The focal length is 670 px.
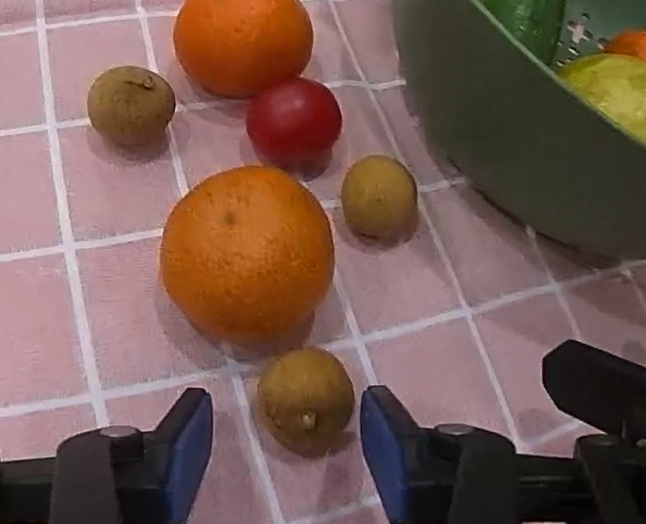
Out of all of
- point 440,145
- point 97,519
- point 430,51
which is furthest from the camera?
point 440,145

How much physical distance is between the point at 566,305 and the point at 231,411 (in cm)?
12.1

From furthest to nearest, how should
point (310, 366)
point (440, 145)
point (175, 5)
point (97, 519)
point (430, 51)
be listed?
1. point (175, 5)
2. point (440, 145)
3. point (430, 51)
4. point (310, 366)
5. point (97, 519)

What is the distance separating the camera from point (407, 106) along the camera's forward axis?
0.809 ft

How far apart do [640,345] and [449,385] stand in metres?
0.081

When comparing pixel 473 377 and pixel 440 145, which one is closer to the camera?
pixel 473 377

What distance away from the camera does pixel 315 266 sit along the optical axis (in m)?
0.171

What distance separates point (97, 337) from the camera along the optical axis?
0.180 meters

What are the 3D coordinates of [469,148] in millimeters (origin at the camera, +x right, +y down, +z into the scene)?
(46, -35, 204)

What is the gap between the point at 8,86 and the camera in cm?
20.9

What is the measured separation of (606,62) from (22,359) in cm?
20.4

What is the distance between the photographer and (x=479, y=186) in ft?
0.727

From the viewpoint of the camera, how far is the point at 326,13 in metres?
0.257

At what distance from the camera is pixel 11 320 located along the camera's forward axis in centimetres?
17.5

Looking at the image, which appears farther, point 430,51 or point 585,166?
point 430,51

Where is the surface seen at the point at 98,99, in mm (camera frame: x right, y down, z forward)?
(-69, -50, 193)

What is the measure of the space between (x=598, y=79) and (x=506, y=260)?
6.9cm

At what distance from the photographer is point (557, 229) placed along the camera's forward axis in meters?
0.211

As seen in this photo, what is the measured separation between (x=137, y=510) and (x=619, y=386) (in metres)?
0.102

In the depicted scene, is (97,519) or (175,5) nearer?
(97,519)

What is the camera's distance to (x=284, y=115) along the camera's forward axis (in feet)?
0.672

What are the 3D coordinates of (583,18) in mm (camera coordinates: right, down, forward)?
(132, -121, 300)

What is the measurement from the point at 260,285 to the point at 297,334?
0.037m
